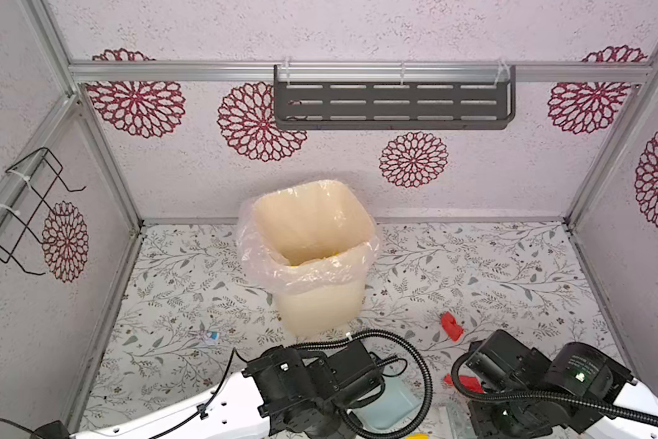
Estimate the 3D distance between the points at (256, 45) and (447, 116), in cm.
40.9
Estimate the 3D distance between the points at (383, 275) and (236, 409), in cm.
70.9
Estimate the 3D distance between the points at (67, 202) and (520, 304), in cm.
101.8
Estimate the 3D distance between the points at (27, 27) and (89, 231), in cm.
41.2
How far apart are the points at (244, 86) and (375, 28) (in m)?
0.296
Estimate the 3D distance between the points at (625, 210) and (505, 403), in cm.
72.6
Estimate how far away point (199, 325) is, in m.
1.032
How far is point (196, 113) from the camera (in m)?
1.033
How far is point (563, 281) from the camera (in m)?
1.121
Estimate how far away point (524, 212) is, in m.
1.285
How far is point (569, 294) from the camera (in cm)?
109.3
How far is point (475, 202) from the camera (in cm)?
126.0
